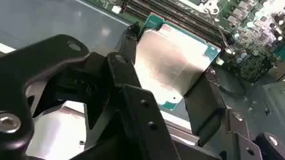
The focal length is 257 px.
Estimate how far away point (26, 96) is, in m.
0.07
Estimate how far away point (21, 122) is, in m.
0.06
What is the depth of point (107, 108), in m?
0.10
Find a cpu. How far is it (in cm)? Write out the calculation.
Position in the image: (173, 63)
Endpoints: (141, 37), (195, 81)
Apparent size = sqrt((195 - 141)**2 + (81 - 37)**2) = 70 px
Real size ~ 4.1 cm
Depth = focal length * real size / apparent size = 257 * 4.1 / 70 = 15.1 cm
